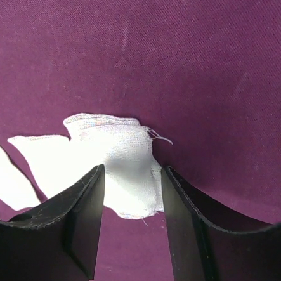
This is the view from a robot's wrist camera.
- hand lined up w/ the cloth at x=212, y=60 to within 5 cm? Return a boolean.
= false
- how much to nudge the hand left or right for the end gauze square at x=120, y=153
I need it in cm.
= 0.7 left
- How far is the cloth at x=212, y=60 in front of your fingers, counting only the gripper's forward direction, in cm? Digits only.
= 1.2
